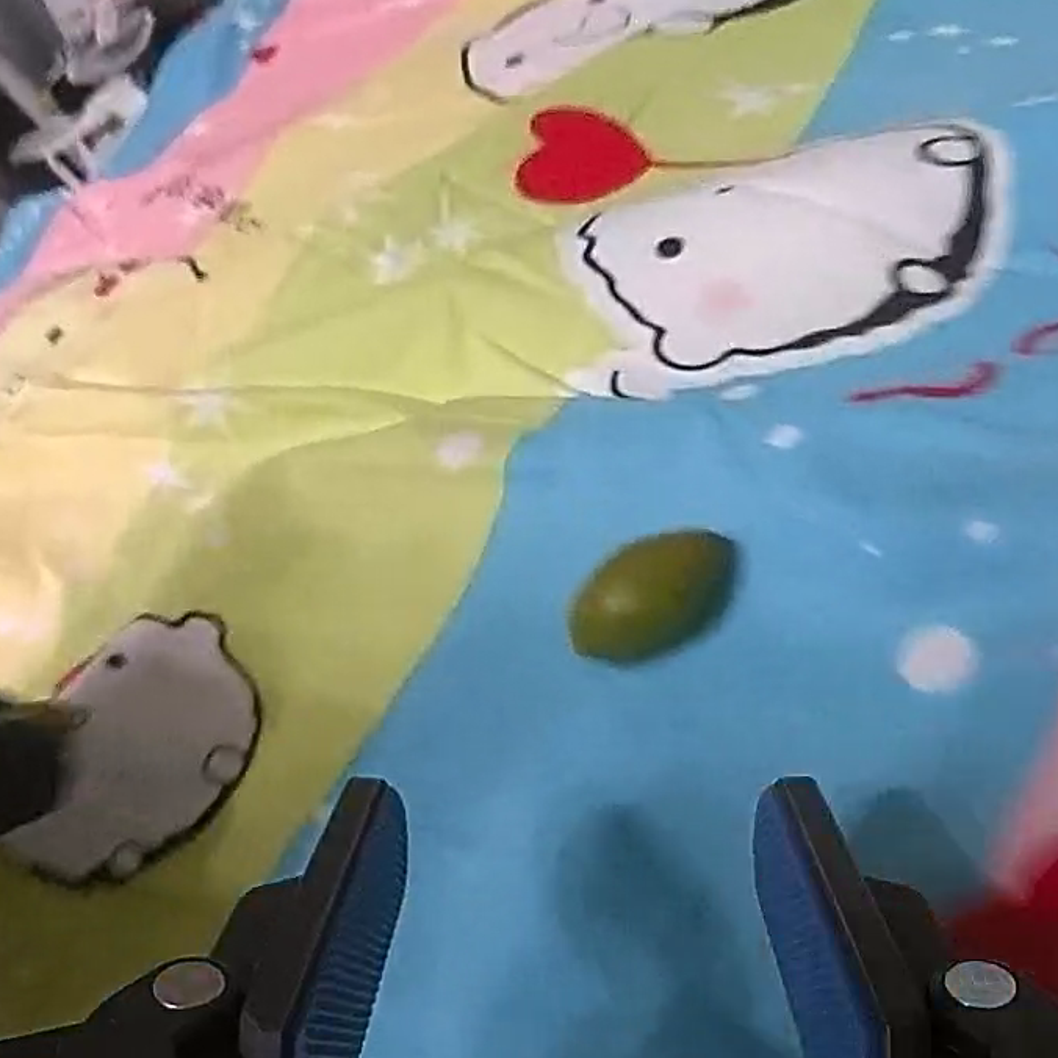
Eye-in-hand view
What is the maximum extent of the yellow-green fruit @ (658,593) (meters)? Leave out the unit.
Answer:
0.033
